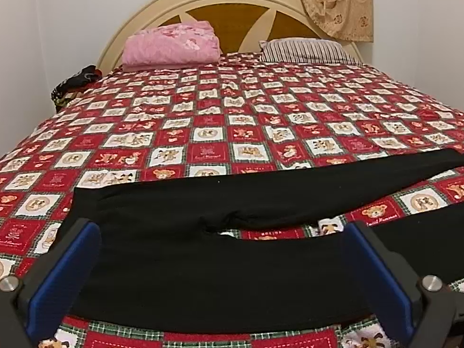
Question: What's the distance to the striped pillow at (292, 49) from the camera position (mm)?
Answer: 1648 mm.

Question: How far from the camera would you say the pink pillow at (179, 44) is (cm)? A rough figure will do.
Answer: 157 cm.

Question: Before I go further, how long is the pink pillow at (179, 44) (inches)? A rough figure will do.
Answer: 22 in.

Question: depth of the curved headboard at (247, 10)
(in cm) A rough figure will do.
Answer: 183 cm.

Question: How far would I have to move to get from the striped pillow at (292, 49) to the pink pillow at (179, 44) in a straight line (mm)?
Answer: 672 mm.

